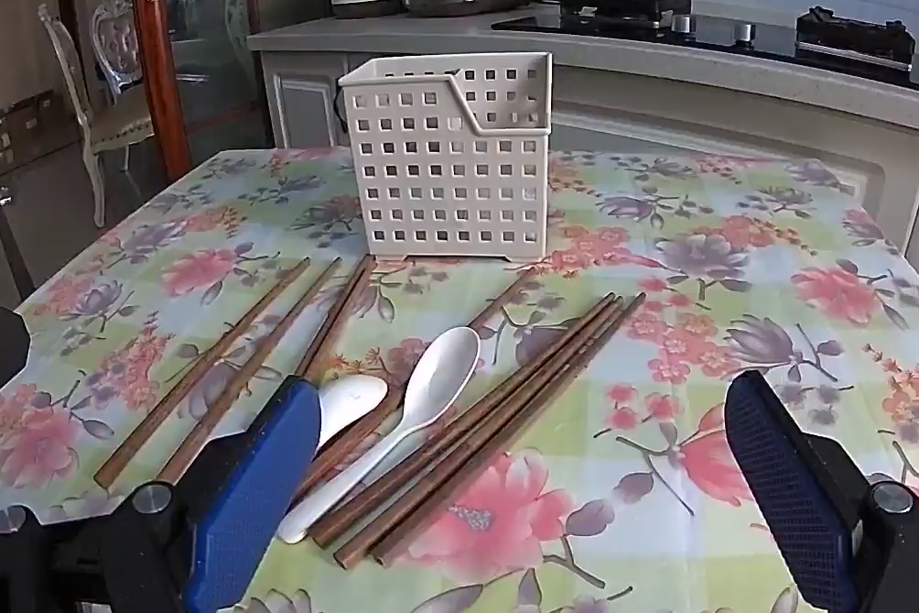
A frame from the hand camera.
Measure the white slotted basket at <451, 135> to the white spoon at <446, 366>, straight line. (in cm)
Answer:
16.6cm
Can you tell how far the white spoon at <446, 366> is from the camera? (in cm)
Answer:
31.0cm
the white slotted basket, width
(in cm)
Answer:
14.2cm
